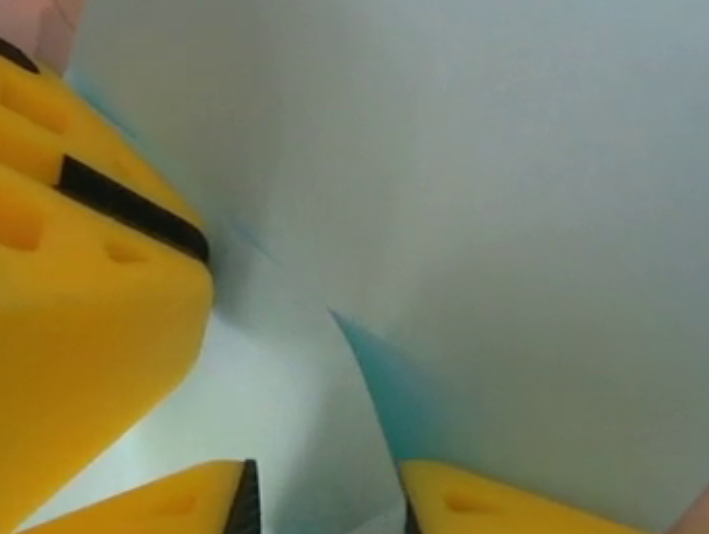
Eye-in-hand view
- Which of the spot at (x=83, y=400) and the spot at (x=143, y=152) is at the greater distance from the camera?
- The spot at (x=143, y=152) is deeper.
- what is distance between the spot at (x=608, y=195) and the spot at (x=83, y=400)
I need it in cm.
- 5.5 cm or so.
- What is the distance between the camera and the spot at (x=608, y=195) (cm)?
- The depth is 7.5 cm.
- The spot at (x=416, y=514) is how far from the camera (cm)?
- Estimated at 7.7 cm.
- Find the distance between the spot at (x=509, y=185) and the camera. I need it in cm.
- It's about 8.1 cm away.
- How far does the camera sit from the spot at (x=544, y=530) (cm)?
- Looks like 7.4 cm.
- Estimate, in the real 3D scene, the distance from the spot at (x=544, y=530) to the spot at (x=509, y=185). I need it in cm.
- My estimate is 3.2 cm.
